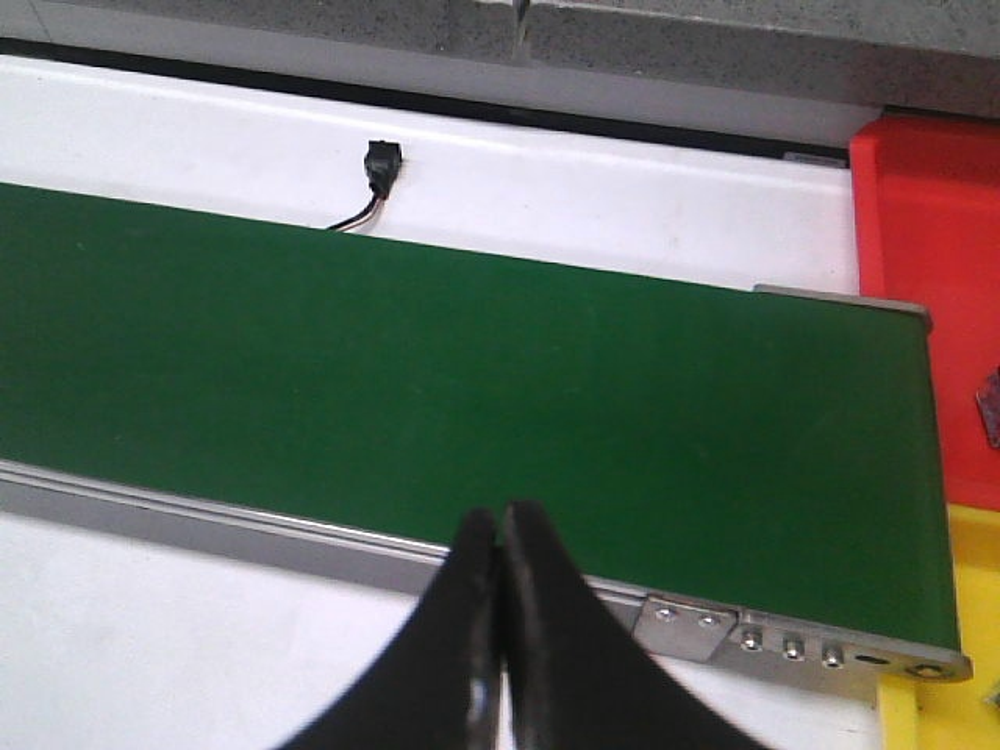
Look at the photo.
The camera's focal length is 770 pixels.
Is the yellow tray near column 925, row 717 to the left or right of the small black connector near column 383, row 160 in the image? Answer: right
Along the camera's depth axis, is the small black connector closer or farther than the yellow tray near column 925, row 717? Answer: farther
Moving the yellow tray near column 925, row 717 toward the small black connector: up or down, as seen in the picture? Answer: up
